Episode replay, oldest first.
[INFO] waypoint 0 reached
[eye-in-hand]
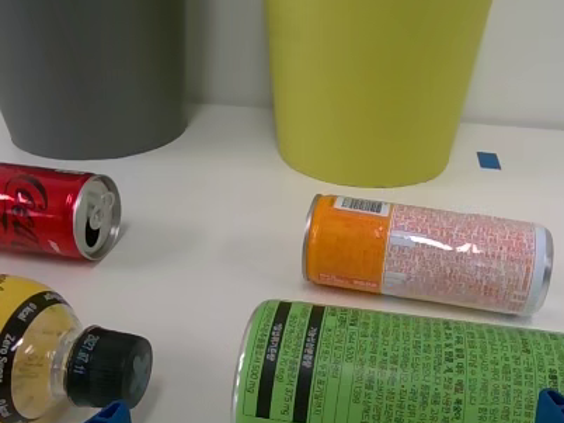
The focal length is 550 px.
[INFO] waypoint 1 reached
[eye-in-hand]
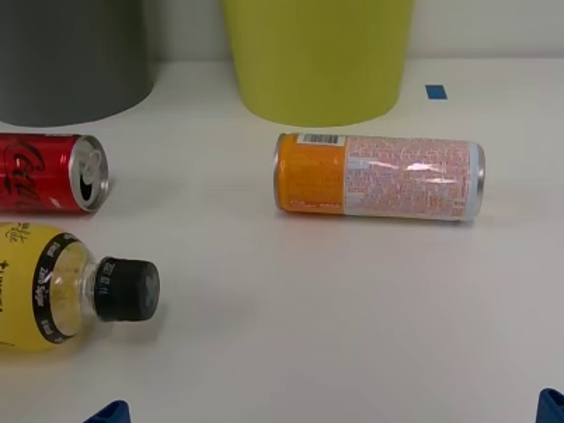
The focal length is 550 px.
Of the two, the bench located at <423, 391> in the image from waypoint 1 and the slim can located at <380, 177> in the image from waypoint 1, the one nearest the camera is the bench.
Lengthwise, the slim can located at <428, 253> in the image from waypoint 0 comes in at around 132 millimeters.
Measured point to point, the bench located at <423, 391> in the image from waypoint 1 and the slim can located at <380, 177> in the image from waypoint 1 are 141 millimeters apart.
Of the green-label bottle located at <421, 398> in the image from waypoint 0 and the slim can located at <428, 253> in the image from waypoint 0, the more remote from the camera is the slim can.
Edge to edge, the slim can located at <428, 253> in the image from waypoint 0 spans 51 millimeters.
